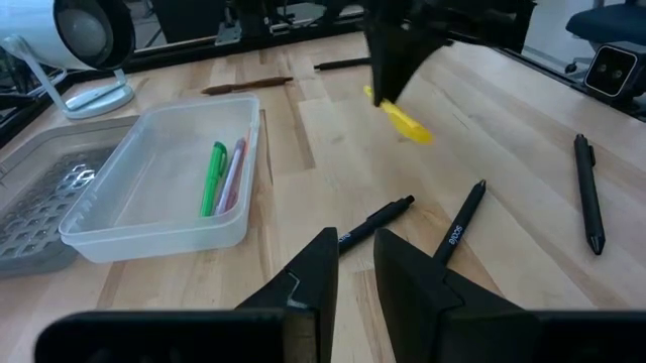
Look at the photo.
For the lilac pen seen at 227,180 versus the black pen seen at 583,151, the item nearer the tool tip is the lilac pen.
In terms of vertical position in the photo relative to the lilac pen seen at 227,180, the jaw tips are further down.
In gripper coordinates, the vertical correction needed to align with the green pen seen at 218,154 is 3.3 centimetres down.
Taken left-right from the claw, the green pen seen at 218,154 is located 12.4 centimetres left.
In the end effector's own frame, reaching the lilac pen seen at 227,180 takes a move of 10.8 centimetres left, 5.2 centimetres down and 20.9 centimetres forward.
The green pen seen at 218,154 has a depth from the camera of 34.5 centimetres.
